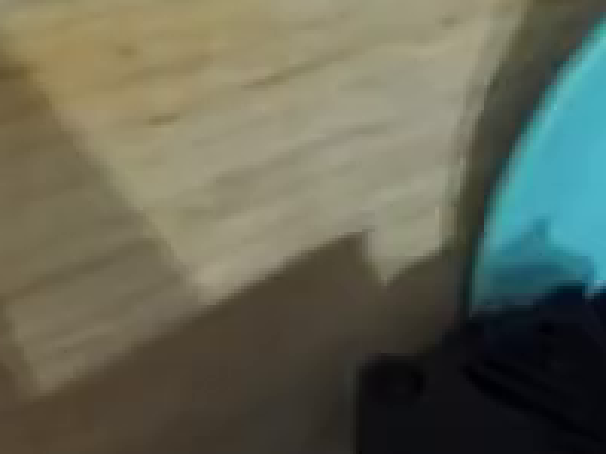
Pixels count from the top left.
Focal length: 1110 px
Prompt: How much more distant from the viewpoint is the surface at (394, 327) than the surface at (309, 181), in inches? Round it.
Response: 1

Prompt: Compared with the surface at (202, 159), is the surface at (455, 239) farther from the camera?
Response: Yes.

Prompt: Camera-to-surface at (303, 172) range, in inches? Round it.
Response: 6

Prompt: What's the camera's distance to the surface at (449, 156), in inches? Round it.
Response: 7

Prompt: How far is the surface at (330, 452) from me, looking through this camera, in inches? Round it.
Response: 7

